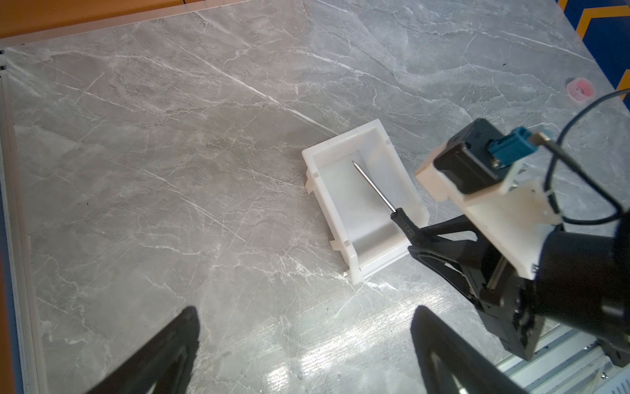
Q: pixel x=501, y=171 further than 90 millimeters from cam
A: yes
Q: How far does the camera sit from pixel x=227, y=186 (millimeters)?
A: 344
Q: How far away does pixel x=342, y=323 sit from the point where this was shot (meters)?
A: 0.318
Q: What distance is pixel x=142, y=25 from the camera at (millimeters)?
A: 389
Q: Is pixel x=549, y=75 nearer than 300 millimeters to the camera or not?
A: no
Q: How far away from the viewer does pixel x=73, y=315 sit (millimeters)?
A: 288
